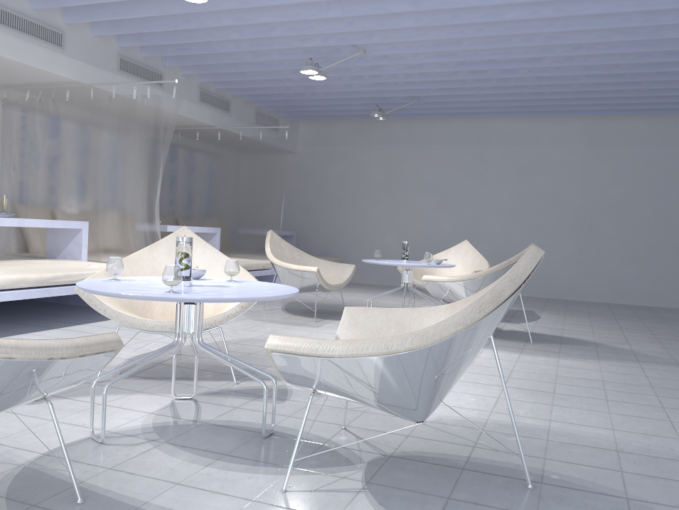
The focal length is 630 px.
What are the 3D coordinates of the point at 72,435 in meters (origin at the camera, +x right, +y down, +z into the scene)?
(-0.94, 0.64, 2.24)

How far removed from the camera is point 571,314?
22.8 feet

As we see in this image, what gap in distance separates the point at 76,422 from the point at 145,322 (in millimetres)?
676

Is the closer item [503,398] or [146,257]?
[503,398]

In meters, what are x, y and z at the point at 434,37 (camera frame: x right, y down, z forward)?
(0.80, -1.85, 5.35)

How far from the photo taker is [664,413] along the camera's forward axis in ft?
9.67

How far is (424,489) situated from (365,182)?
8021mm

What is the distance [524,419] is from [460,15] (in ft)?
11.1

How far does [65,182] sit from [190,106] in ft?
6.56

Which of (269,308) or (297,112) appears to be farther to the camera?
(297,112)

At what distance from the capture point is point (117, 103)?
548 cm

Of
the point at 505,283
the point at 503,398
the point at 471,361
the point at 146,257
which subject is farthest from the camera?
the point at 146,257

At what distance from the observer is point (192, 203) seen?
781 cm

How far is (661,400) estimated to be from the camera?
321 centimetres

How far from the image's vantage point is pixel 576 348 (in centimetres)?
465

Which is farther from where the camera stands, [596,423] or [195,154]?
[195,154]

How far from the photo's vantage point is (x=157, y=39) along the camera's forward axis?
5.92m

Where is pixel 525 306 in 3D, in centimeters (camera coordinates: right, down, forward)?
(223, 61, 755)

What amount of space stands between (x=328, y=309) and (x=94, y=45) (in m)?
3.31

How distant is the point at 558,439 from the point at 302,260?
379 centimetres

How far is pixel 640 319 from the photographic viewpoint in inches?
268

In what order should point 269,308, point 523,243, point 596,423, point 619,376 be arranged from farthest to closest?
point 523,243
point 269,308
point 619,376
point 596,423

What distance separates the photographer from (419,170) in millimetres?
9435
